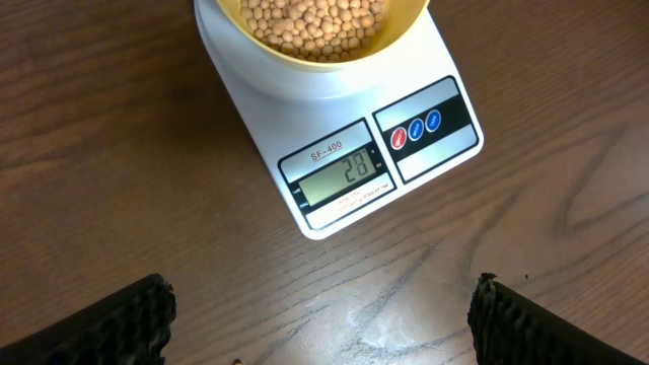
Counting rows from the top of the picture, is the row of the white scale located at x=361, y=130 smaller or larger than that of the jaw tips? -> smaller
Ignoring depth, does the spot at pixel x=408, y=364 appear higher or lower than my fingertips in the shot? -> lower
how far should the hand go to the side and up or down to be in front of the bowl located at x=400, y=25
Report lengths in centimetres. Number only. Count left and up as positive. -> [-4, 7]
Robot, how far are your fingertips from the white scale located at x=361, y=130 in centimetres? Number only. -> 15
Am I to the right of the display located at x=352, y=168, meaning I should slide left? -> no
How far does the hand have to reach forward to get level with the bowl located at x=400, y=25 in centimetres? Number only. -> 13
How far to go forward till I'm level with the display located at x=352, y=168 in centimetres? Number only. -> 14
